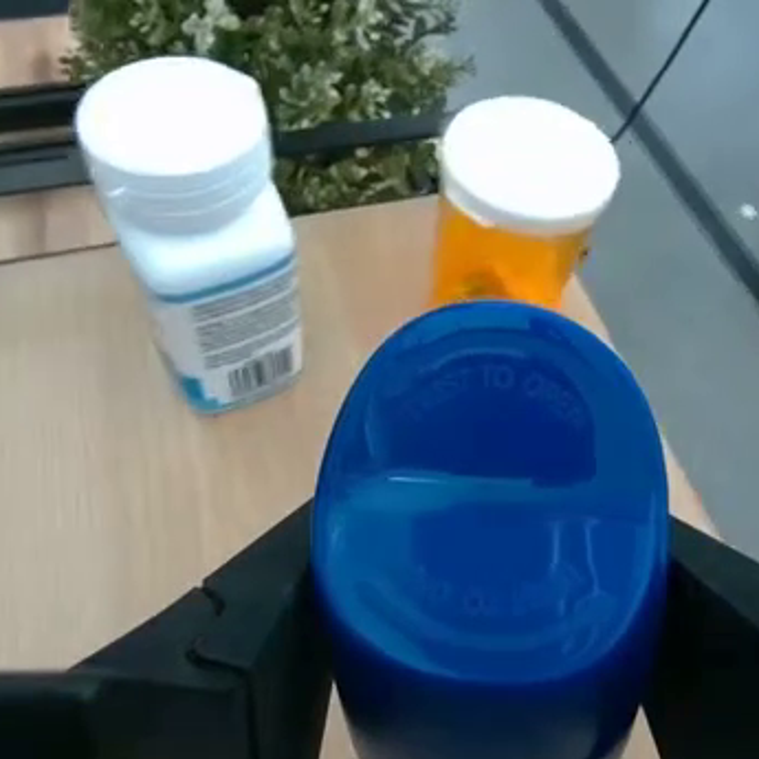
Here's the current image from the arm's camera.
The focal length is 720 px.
Does the blue-lidded bottle at x=491, y=524 fail to be farther from the camera than the bluish-white bottle at x=172, y=117?
a) no
b) yes
Answer: b) yes
Viewing this photo upside down, on which side of the blue-lidded bottle at x=491, y=524 does the bluish-white bottle at x=172, y=117 appear: right or left?
a) right
b) left
Answer: a) right
Which side of the photo, bottom or top, should a crop start from so that the bluish-white bottle at x=172, y=117 disappears before the blue-lidded bottle at x=491, y=524?
a) bottom
b) top
Answer: b) top
Seen from the camera, does reaching the bluish-white bottle at x=172, y=117 from its right put the hand between the blue-lidded bottle at x=491, y=524 and the bluish-white bottle at x=172, y=117?
a) yes
b) no
Answer: a) yes
Using the usual image convention with the origin at the top-left corner, which has a smaller row index: the blue-lidded bottle at x=491, y=524 or the orange bottle at x=531, y=163?
a) the orange bottle
b) the blue-lidded bottle
Answer: a) the orange bottle
